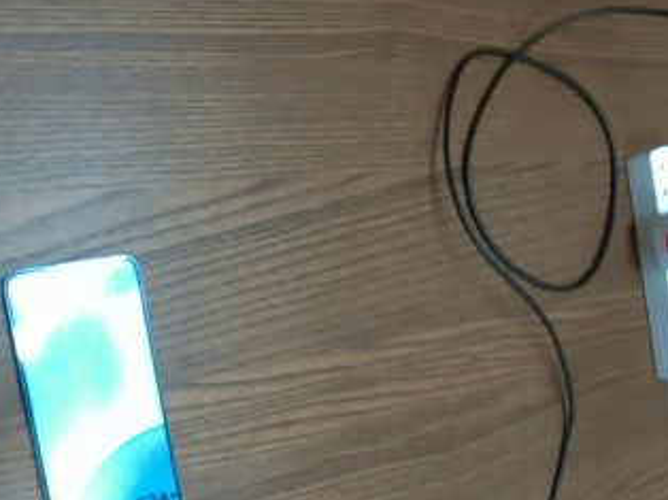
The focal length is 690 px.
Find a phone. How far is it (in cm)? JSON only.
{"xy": [75, 301], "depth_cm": 38.8}
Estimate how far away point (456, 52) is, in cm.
52.8
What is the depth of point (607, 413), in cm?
59.9
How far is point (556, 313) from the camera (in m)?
0.573
